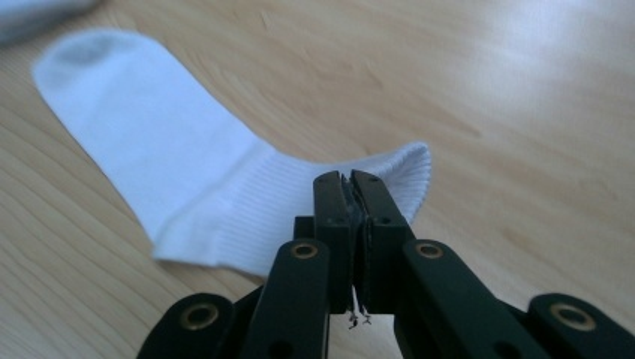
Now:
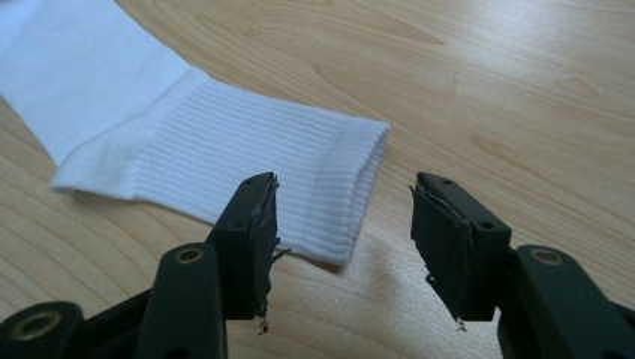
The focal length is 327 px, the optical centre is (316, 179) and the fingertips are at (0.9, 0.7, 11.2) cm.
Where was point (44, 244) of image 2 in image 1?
[132, 304]
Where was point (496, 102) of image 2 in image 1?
[525, 196]
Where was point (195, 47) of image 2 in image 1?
[258, 120]
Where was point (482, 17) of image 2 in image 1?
[516, 112]
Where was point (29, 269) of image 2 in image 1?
[118, 326]
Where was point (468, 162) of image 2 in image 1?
[498, 253]
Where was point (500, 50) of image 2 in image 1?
[532, 148]
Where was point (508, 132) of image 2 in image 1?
[535, 227]
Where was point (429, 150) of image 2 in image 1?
[464, 239]
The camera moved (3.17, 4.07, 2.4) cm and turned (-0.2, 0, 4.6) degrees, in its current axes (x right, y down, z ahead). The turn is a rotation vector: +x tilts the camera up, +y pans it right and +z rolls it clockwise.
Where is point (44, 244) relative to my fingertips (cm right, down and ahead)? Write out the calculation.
Match in image 1: (132, 304)
Lens distortion: small
Without the rotation = (132, 304) rotated by (0.2, 0, -4.6) degrees = (143, 317)
Disparity in x = 143 − 44 = 99 px
Pixels from centre = 143 − 316 = -173 px
Depth = (focal length × move right − pixels from centre × move ahead) / disparity = (327 × 3.17 − (-173) × 2.4) / 99 = (1036.59 − (-415.2)) / 99 = 1451.79 / 99 = 14.7 cm
Right of the camera ≈ -12.4 cm
Down from the camera ≈ 3.0 cm
Offset = (right, down, depth) − fingertips = (-12.4, 3.0, 14.7) − (0.9, 0.7, 11.2) = (-13.3, 2.3, 3.5) cm
Between the fingers? no
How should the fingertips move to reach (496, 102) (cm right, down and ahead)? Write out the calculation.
Match in image 1: (525, 196)
Lens distortion: small
Without the rotation = (525, 196) rotated by (0.2, 0, -4.6) degrees = (526, 178)
Disparity in y = 178 − 102 = 76 px
Pixels from centre = 178 − 179 = -1 px
Depth = (focal length × move down − pixels from centre × move ahead) / disparity = (327 × 4.07 − (-1) × 2.4) / 76 = (1330.89 − (-2.4)) / 76 = 1333.29 / 76 = 17.5 cm
Right of the camera = (x − centre x) × depth / focal length = (496 − 316) × 17.5 / 327 = 9.6 cm
Down from the camera = (y − centre y) × depth / focal length = (102 − 179) × 17.5 / 327 = -4.1 cm
Offset = (right, down, depth) − fingertips = (9.6, -4.1, 17.5) − (0.9, 0.7, 11.2) = (8.7, -4.8, 6.3) cm
Between the fingers? no
